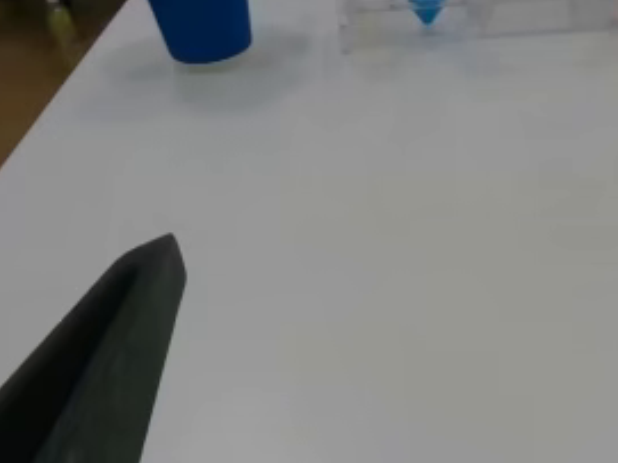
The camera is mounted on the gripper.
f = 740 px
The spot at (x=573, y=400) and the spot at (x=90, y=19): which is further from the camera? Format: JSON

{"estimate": "spot at (x=90, y=19)"}

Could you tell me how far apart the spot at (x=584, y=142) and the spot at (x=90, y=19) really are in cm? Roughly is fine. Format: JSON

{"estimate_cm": 263}

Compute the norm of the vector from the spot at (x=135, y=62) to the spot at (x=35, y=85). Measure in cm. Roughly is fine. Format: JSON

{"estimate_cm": 196}

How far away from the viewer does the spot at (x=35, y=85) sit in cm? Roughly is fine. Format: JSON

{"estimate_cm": 237}

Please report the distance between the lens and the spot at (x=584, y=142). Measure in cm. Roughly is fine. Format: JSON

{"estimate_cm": 40}

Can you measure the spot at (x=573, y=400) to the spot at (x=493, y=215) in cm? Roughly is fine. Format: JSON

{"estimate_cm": 12}

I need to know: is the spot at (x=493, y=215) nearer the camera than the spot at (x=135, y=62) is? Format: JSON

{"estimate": true}

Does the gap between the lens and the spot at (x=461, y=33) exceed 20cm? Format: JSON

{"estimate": true}

